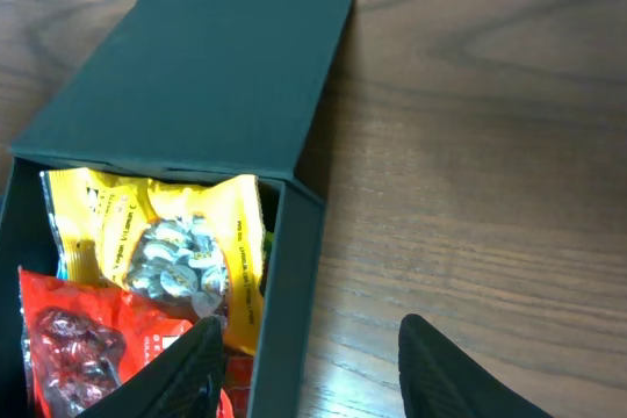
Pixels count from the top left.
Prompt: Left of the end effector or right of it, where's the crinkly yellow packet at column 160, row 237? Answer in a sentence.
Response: Horizontally, the crinkly yellow packet at column 160, row 237 is offset from the gripper to the left.

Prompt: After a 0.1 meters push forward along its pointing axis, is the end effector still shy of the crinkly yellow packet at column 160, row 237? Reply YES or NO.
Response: YES

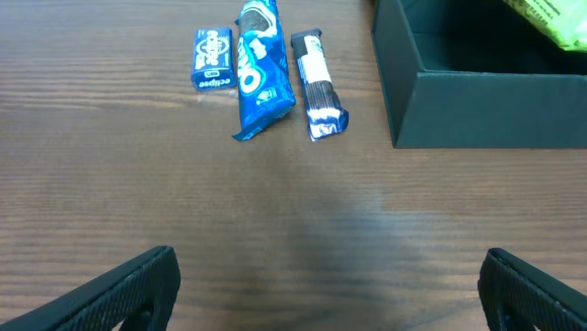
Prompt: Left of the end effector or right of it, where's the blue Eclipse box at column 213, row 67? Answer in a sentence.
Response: Horizontally, the blue Eclipse box is offset from the gripper to the left.

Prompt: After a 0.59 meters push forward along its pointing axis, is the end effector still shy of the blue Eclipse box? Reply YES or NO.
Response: NO

